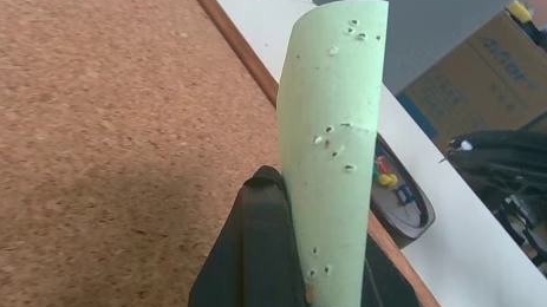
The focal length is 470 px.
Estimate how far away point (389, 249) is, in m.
0.24
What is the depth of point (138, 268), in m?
0.13
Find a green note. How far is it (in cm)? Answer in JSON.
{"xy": [330, 86], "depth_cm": 7.2}
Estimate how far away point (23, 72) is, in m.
0.14
